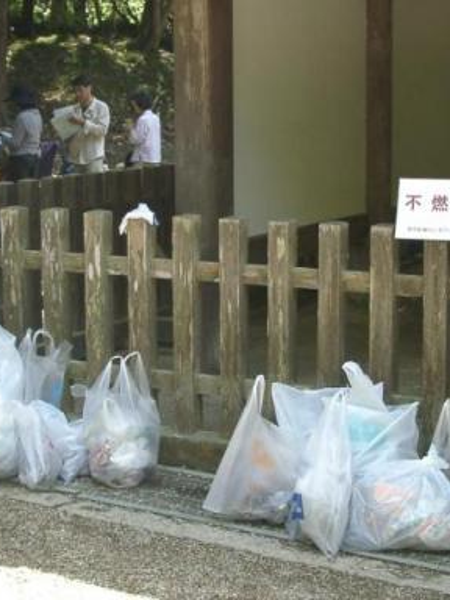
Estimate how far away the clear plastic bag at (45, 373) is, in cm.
554.3
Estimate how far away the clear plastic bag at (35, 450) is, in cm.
513.3
